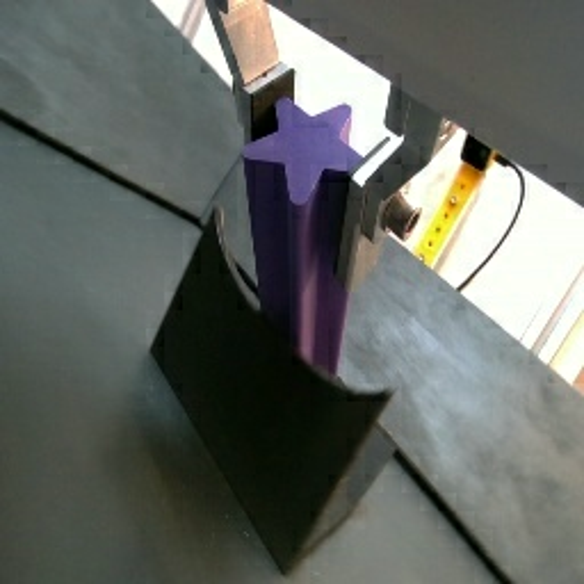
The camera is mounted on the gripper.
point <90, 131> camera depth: 386 millimeters
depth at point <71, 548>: 105 millimeters
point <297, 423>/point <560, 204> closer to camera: Point <297, 423>
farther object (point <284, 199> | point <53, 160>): Point <53, 160>
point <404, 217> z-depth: 104 millimeters
